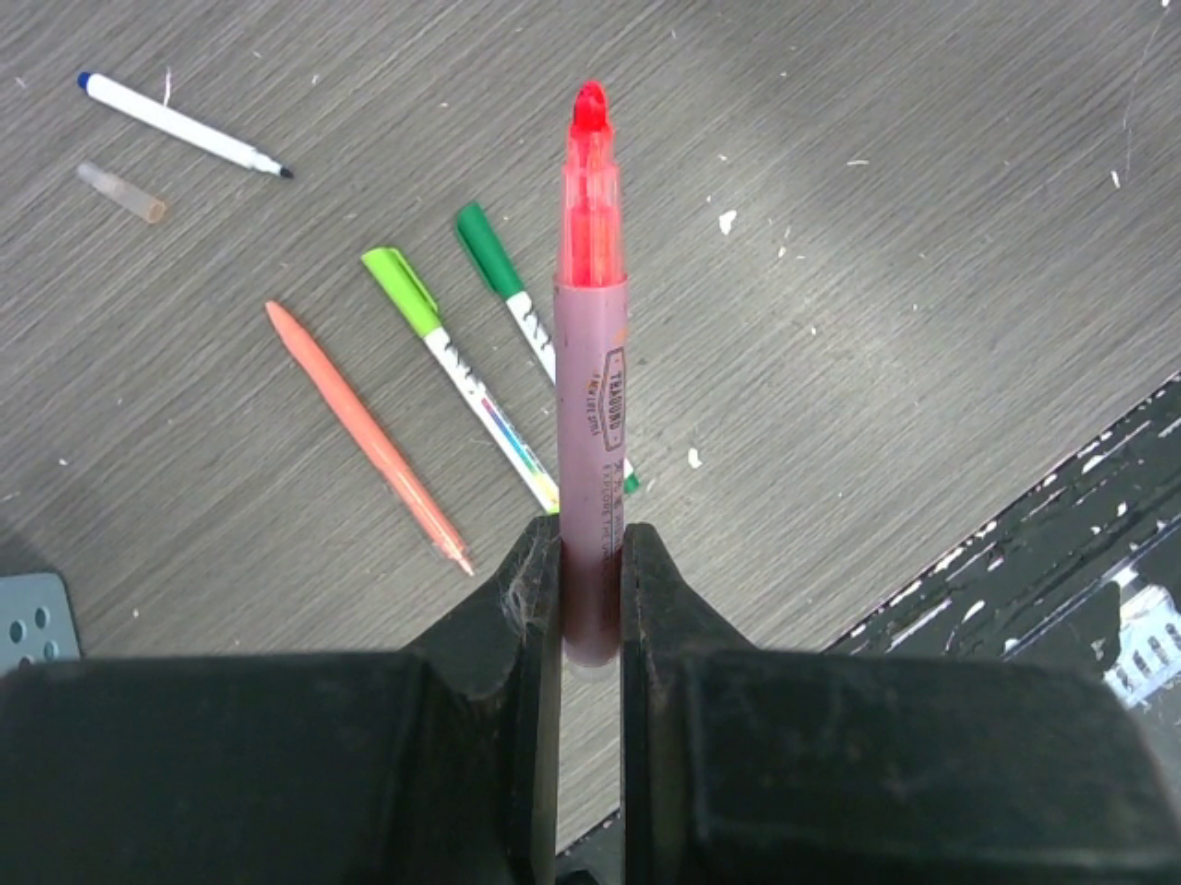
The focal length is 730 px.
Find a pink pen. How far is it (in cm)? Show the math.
Pixel: (593, 281)
Edges: (556, 374), (624, 374)
Size in the image = 624 - 556 = 68 px
Physical size ≈ 1.0 cm
Distance = focal length × physical size / size in the image = 730 × 1.0 / 68 = 10.7 cm
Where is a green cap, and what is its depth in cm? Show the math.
Pixel: (473, 229)
Edges: (463, 209), (509, 295)
Size in the image = √((509 - 463)² + (295 - 209)²) = 98 px
Physical size ≈ 4.0 cm
Distance = focal length × physical size / size in the image = 730 × 4.0 / 98 = 29.8 cm
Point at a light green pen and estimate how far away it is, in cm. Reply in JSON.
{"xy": [388, 266], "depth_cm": 30.0}
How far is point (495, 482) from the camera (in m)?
0.325
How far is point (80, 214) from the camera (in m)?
0.298
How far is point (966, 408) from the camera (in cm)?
33.9
